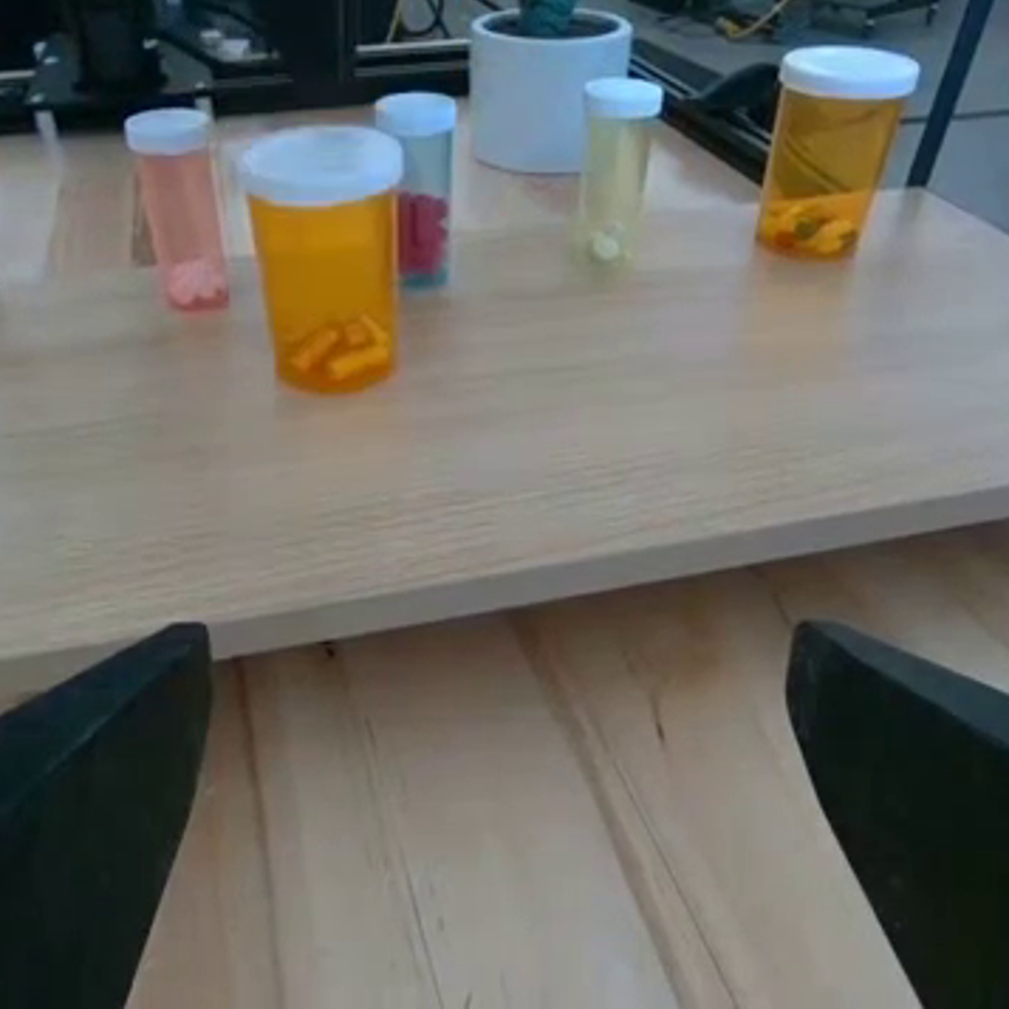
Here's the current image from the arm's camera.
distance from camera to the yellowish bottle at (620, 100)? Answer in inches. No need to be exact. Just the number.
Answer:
13
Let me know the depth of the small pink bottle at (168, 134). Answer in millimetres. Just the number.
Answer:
300
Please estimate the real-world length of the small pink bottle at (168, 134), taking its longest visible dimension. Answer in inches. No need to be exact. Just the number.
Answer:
3
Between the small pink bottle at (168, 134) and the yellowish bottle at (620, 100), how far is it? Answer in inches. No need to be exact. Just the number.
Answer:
6
